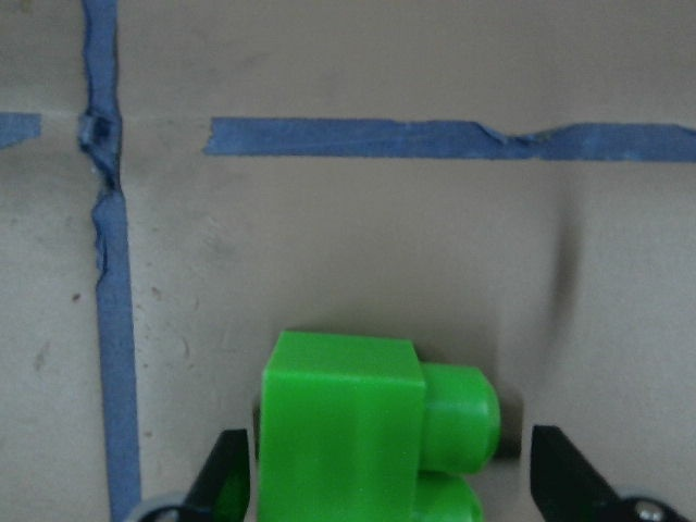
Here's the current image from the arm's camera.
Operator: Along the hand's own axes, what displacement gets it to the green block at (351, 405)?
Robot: left 1.1 cm, up 3.0 cm, back 4.2 cm
